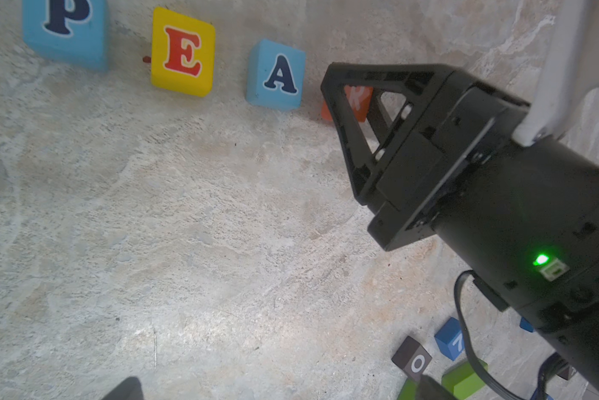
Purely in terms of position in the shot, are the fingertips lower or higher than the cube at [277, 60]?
Lower.
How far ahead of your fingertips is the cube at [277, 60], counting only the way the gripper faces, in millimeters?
116 millimeters.
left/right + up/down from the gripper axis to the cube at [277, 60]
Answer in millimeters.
2 millimeters to the left, 92 millimeters up.
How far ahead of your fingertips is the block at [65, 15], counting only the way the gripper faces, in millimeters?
79 millimeters.
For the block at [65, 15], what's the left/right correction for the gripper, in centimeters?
8.9 centimeters to the left.
